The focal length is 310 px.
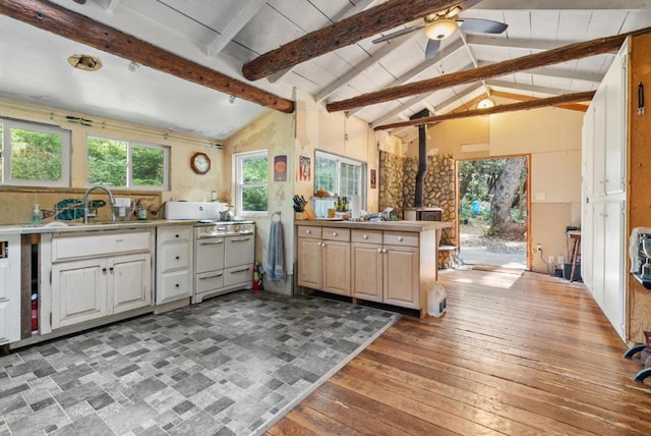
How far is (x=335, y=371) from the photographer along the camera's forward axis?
2109mm

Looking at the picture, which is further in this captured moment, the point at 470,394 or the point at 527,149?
the point at 527,149

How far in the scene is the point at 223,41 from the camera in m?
2.83

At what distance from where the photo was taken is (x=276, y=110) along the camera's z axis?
3986 millimetres

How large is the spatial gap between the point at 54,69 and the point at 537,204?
6817mm

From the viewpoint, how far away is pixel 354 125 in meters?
5.19

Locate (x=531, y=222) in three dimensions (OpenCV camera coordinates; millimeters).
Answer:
(3686, 82, 5594)

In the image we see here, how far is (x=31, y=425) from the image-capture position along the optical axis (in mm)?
1579

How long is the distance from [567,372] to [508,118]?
16.5 feet

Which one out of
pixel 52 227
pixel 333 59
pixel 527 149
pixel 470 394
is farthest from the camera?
pixel 527 149

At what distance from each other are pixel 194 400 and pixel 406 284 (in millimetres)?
2121

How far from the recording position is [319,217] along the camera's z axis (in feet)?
14.7

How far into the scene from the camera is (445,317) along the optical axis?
3188mm

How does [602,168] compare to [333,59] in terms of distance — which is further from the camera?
[333,59]

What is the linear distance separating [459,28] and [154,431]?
139 inches

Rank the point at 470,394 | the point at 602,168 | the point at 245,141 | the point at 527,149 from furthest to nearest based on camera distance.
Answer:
the point at 527,149
the point at 245,141
the point at 602,168
the point at 470,394

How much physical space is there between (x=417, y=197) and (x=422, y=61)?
261cm

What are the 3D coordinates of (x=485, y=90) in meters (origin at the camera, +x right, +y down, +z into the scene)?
(3.04, -2.42, 5.93)

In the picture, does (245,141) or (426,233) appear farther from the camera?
(245,141)

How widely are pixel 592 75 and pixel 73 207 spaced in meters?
6.21

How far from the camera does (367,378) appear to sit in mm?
2025

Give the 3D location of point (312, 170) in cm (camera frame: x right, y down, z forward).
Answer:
(-17, -64, 425)

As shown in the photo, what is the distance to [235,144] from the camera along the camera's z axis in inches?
178
